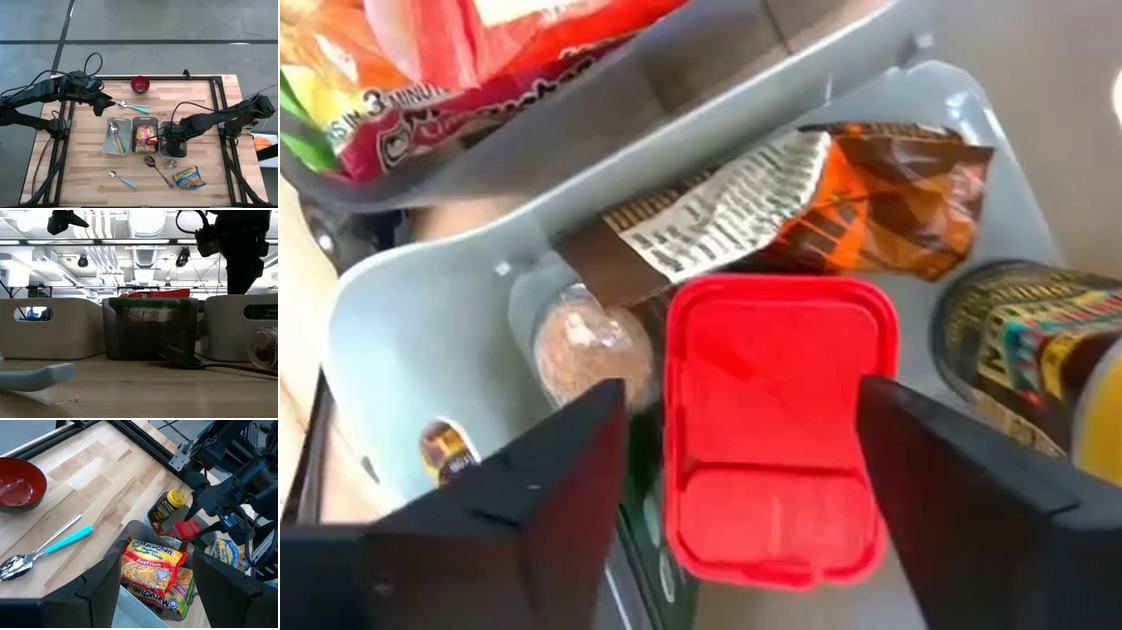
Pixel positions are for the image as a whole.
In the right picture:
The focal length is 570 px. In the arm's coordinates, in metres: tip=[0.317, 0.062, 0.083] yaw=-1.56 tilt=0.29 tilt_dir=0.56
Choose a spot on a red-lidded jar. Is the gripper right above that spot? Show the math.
Red-lidded jar: at (773, 422)
Spot straight below the gripper: (754, 396)
Offset right in the image: about 0.004 m
Offset up in the image: about -0.005 m
Image right, in the arm's axes = (cos(yaw), sin(yaw)) = (cos(-1.56), sin(-1.56)) = (0.011, -1.000)
Image up, in the arm's axes = (-sin(yaw), cos(yaw)) = (1.000, 0.011)
Move = offset right * image right + offset up * image up = 0.004 * (0.011, -1.000) + (-0.005) * (1.000, 0.011) = (-0.005, -0.004) m
Target = tip + move = (0.317, 0.062) + (-0.005, -0.004) = (0.312, 0.058) m
Length of the move = sqrt((-0.005)^2 + (-0.004)^2) = 0.006 m
Lined up (within 0.02 m)? 0.006 < 0.02, so yes
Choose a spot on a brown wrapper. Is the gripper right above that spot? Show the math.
Brown wrapper: at (843, 194)
Spot straight below the gripper: (754, 396)
Offset right in the image: about 0.021 m
Offset up in the image: about 0.044 m
Image right, in the arm's axes = (cos(yaw), sin(yaw)) = (cos(-1.56), sin(-1.56)) = (0.011, -1.000)
Image up, in the arm's axes = (-sin(yaw), cos(yaw)) = (1.000, 0.011)
Move = offset right * image right + offset up * image up = 0.021 * (0.011, -1.000) + 0.044 * (1.000, 0.011) = (0.044, -0.021) m
Target = tip + move = (0.317, 0.062) + (0.044, -0.021) = (0.361, 0.041) m
Length of the move = sqrt(0.044^2 + (-0.021)^2) = 0.049 m
Lined up (within 0.02 m)? 0.049 >= 0.02, so no
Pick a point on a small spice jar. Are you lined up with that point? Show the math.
Small spice jar: at (581, 351)
Spot straight below the gripper: (754, 396)
Offset right in the image: about -0.044 m
Offset up in the image: about 0.004 m
Image right, in the arm's axes = (cos(yaw), sin(yaw)) = (cos(-1.56), sin(-1.56)) = (0.011, -1.000)
Image up, in the arm's axes = (-sin(yaw), cos(yaw)) = (1.000, 0.011)
Move = offset right * image right + offset up * image up = -0.044 * (0.011, -1.000) + 0.004 * (1.000, 0.011) = (0.004, 0.044) m
Target = tip + move = (0.317, 0.062) + (0.004, 0.044) = (0.321, 0.106) m
Length of the move = sqrt(0.004^2 + 0.044^2) = 0.044 m
Lined up (within 0.02 m)? 0.044 >= 0.02, so no
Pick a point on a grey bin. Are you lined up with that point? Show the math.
Grey bin: at (405, 335)
Spot straight below the gripper: (754, 396)
Offset right in the image: about -0.091 m
Offset up in the image: about 0.007 m
Image right, in the arm's axes = (cos(yaw), sin(yaw)) = (cos(-1.56), sin(-1.56)) = (0.011, -1.000)
Image up, in the arm's axes = (-sin(yaw), cos(yaw)) = (1.000, 0.011)
Move = offset right * image right + offset up * image up = -0.091 * (0.011, -1.000) + 0.007 * (1.000, 0.011) = (0.006, 0.091) m
Target = tip + move = (0.317, 0.062) + (0.006, 0.091) = (0.323, 0.153) m
Length of the move = sqrt(0.006^2 + 0.091^2) = 0.091 m
Lined up (within 0.02 m)? 0.091 >= 0.02, so no
